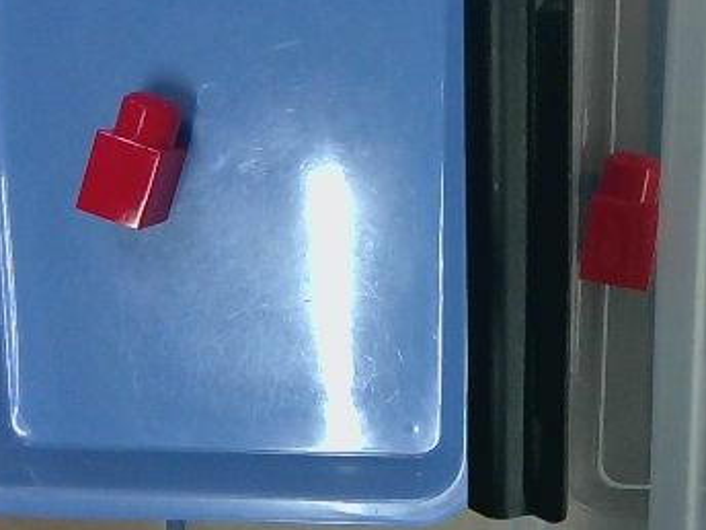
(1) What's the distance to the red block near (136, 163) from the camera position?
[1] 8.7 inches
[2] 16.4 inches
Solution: [2]
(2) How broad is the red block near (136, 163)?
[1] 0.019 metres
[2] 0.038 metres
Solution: [2]
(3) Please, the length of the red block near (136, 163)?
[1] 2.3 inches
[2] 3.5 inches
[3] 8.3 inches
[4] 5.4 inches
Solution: [1]
